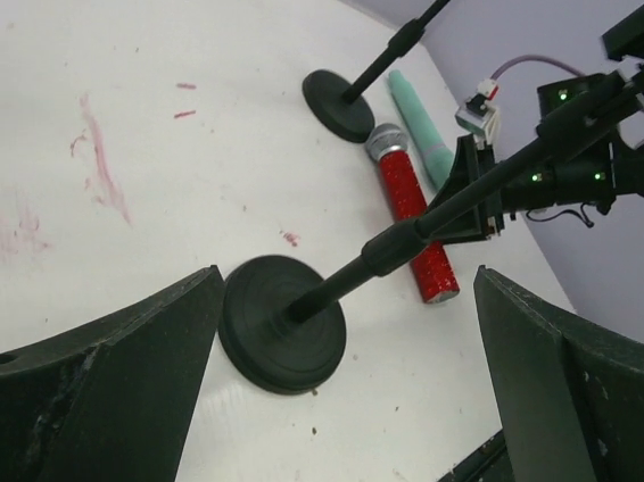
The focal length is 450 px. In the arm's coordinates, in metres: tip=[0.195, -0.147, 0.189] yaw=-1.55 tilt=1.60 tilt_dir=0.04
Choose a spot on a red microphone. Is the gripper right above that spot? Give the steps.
Red microphone: at (436, 280)
Where the gripper would land: (146, 418)
Offset right in the picture ≈ 0.236 m
Offset up in the picture ≈ 0.185 m
Picture right, in the arm's axes = (cos(yaw), sin(yaw)) = (cos(-1.55), sin(-1.55)) = (0.021, -1.000)
Picture up, in the arm's axes = (-sin(yaw), cos(yaw)) = (1.000, 0.021)
Move = offset right * picture right + offset up * picture up = 0.236 * (0.021, -1.000) + 0.185 * (1.000, 0.021) = (0.190, -0.232) m
Target = tip + move = (0.195, -0.147) + (0.190, -0.232) = (0.385, -0.379) m
Length of the move = sqrt(0.190^2 + (-0.232)^2) = 0.300 m
Lined up (within 0.02 m)? 0.300 >= 0.02, so no
